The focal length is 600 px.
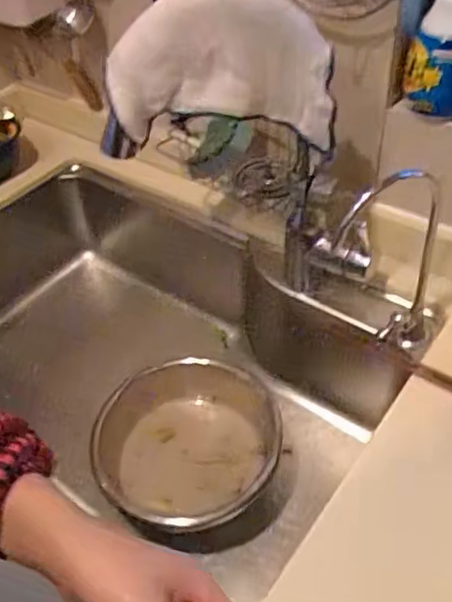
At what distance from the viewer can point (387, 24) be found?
0.600 meters

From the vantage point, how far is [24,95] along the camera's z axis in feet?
3.490

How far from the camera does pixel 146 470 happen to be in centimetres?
80.8

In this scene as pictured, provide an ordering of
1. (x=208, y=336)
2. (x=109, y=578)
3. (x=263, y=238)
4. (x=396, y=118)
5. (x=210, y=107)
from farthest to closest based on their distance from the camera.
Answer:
(x=208, y=336)
(x=263, y=238)
(x=396, y=118)
(x=210, y=107)
(x=109, y=578)

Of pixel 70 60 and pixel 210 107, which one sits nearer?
pixel 210 107

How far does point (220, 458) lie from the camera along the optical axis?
2.587ft

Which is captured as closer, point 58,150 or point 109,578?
point 109,578

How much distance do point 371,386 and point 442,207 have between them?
232 mm

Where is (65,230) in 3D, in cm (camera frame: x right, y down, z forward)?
(-29.4, -13.0, 107.4)

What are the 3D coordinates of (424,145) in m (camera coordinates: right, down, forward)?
(0.220, -0.173, 0.662)

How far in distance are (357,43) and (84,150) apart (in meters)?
0.587

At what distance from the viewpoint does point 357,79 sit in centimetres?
67.7

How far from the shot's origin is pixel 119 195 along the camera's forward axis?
1.015m

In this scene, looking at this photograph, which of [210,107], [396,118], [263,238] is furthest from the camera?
[263,238]

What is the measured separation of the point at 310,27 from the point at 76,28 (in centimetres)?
45.4

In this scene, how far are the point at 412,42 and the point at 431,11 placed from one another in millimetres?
38

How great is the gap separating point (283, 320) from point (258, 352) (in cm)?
8.8

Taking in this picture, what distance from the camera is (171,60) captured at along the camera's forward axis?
1.770 feet

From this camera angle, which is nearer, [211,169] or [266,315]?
[211,169]

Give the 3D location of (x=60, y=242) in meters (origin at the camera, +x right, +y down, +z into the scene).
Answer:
(-0.306, -0.108, 1.081)

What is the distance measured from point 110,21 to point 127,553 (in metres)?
0.732

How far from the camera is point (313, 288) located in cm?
78.2

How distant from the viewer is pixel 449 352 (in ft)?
2.499
